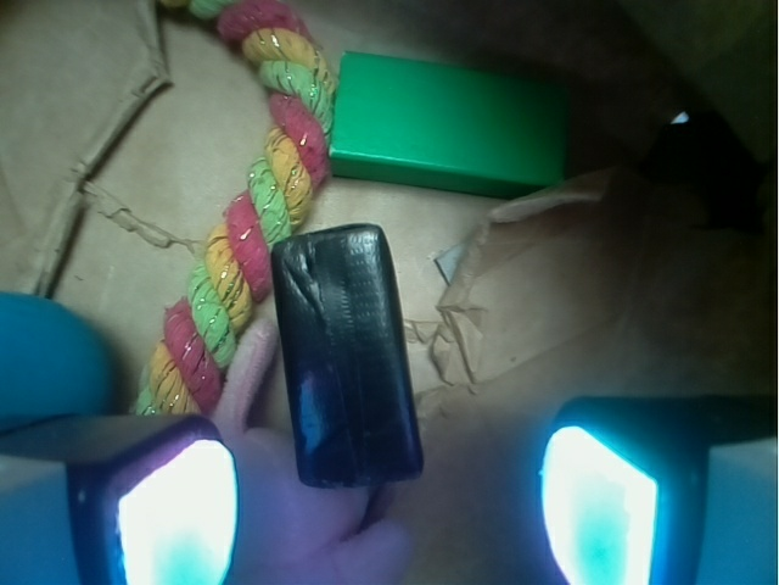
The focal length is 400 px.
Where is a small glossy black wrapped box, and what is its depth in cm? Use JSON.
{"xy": [348, 354], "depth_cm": 6.9}
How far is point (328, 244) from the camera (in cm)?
6.9
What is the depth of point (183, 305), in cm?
9.4
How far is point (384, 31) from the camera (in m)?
0.112
